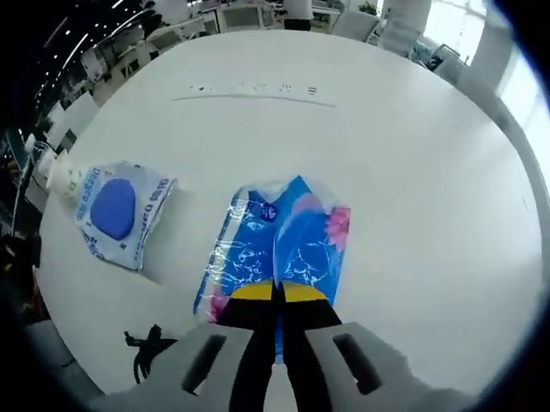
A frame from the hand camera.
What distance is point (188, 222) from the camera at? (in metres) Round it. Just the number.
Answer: 0.16
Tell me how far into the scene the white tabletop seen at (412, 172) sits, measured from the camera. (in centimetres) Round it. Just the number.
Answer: 18
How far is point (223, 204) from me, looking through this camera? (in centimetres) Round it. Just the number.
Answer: 17
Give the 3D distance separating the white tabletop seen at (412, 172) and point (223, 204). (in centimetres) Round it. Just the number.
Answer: 22
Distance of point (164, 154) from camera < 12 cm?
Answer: No.
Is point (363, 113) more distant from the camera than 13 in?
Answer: No.
